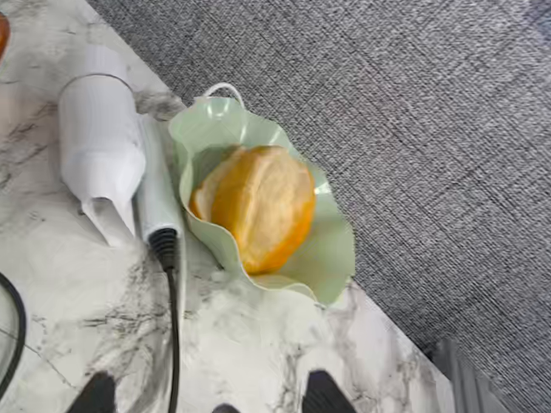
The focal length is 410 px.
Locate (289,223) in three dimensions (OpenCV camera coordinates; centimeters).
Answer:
(0.9, 1.2, 35.9)

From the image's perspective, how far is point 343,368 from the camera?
0.42 meters

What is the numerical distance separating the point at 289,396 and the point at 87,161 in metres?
0.24

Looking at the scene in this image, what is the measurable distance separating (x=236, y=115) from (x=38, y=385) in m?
0.31

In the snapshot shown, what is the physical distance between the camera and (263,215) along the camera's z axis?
0.35 meters

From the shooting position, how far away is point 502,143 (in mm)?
504

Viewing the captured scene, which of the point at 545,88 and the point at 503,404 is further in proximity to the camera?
the point at 503,404

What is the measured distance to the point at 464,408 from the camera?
542 mm

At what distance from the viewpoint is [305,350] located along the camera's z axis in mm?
397

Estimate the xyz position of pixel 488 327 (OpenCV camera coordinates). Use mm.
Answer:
(264, 140, 602)

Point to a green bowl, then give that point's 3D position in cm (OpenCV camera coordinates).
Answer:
(319, 267), at (3.6, 5.1, 39.7)

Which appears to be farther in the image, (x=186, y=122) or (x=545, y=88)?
(x=545, y=88)

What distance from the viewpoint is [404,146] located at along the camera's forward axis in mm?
527

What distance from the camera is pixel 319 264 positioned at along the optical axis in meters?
0.40

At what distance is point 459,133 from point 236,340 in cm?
34.4

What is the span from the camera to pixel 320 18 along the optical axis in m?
0.48

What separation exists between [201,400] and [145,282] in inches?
3.36

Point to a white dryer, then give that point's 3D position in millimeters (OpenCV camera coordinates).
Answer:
(99, 141), at (-126, -43, 271)

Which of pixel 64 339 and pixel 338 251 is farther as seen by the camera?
pixel 338 251
